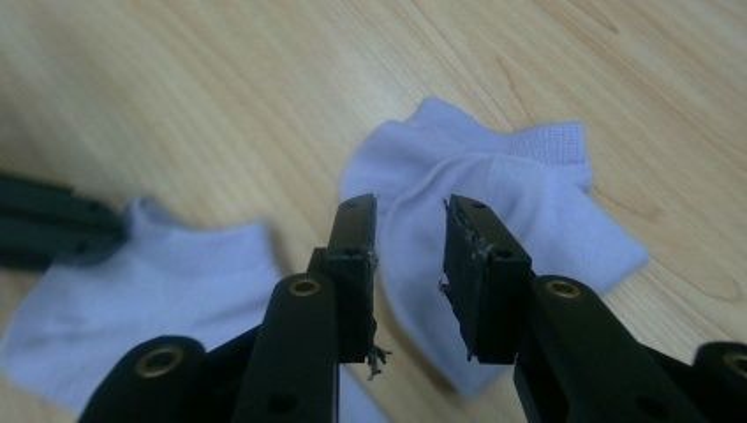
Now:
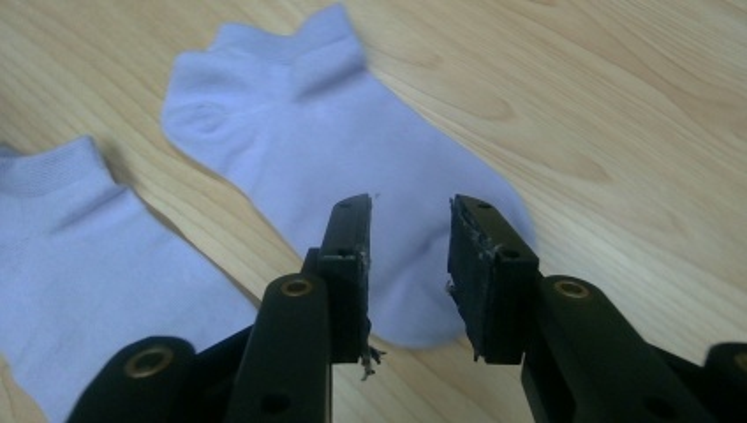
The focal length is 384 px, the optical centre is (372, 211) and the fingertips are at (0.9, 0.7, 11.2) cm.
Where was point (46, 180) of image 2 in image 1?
[207, 262]
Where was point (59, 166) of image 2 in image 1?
[224, 250]
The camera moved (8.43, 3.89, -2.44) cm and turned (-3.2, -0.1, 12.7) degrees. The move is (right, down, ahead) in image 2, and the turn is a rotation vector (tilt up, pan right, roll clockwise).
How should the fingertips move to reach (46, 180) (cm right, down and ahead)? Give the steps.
Match in image 1: (207, 262)
Lens distortion: small
Corrected for the turn = (207, 262) rotated by (3.2, 0.1, -12.7) degrees = (222, 275)
Shift in x = 222 - 46 = 176 px
Pixels from centre = 222 - 372 = -150 px
Depth = (focal length * move right - pixels from centre * move ahead) / shift = (384 * 8.43 - (-150) * (-2.44)) / 176 = (3237.12 - 366) / 176 = 2871.12 / 176 = 16.3 cm
Right of the camera: about -14.0 cm
Down from the camera: about -1.3 cm
Offset = (right, down, depth) - fingertips = (-14.0, -1.3, 16.3) - (0.9, 0.7, 11.2) = (-14.9, -2.0, 5.1) cm
If I closed now, would that point be between the fingertips? no
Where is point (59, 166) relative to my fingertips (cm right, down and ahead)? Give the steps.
Match in image 1: (224, 250)
Lens distortion: small
Corrected for the turn = (224, 250) rotated by (3.2, 0.1, -12.7) degrees = (235, 260)
Shift in x = 235 - 59 = 176 px
Pixels from centre = 235 - 372 = -137 px
Depth = (focal length * move right - pixels from centre * move ahead) / shift = (384 * 8.43 - (-137) * (-2.44)) / 176 = (3237.12 - 334.28) / 176 = 2902.84 / 176 = 16.5 cm
Right of the camera: about -13.6 cm
Down from the camera: about -1.9 cm
Offset = (right, down, depth) - fingertips = (-13.6, -1.9, 16.5) - (0.9, 0.7, 11.2) = (-14.5, -2.6, 5.3) cm
If I closed now, would that point be between the fingertips? no
